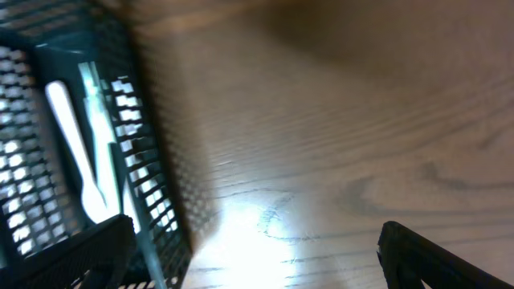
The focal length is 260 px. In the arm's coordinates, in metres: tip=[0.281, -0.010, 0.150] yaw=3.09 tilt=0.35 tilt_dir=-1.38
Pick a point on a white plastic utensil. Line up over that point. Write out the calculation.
White plastic utensil: pixel (93, 201)
Spot straight below the gripper: (270, 163)
Gap right in the image ≈ -0.185 m
Gap up in the image ≈ -0.043 m
Image right, in the arm's axes = (cos(yaw), sin(yaw)) = (cos(3.09), sin(3.09)) = (-0.999, 0.052)
Image up, in the arm's axes = (-sin(yaw), cos(yaw)) = (-0.052, -0.999)
Move = gap right × image right + gap up × image up = -0.185 × (-0.999, 0.052) + (-0.043) × (-0.052, -0.999) = (0.187, 0.033) m
Target = tip + move = (0.281, -0.010) + (0.187, 0.033) = (0.468, 0.023) m
Length of the move = √(0.187² + 0.033²) = 0.190 m
Lined up before the move (within 0.02 m)? 0.190 ≥ 0.02, so no
